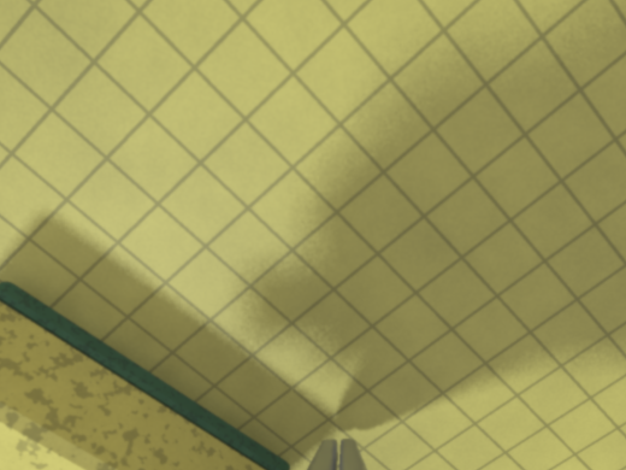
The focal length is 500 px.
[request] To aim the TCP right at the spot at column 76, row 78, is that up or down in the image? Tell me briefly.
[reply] It has to go up to point at the spot at column 76, row 78.
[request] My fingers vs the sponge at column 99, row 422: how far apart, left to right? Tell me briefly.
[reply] 0.053 m to the left, roughly.
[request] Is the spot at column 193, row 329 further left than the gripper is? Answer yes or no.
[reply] Yes.
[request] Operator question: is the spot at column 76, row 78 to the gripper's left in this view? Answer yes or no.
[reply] Yes.
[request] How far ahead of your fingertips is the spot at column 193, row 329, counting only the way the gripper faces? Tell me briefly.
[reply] 0.006 m in the pointing direction.
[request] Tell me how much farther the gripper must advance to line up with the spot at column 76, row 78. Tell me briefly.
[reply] 0.007 m from the fingertips.
